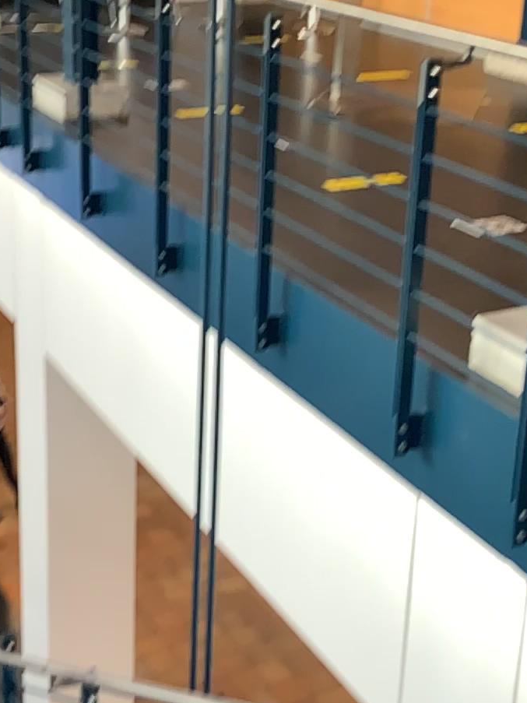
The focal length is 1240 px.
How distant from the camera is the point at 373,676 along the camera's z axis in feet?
14.1

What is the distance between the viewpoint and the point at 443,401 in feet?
12.2

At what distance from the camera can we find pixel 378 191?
4.85m

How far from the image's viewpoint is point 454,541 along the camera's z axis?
3787mm

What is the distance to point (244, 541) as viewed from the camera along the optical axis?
16.5 ft

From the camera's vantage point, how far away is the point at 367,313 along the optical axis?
14.2 ft

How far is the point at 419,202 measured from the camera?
11.2ft

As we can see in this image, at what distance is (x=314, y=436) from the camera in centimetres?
447

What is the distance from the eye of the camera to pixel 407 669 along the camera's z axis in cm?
411
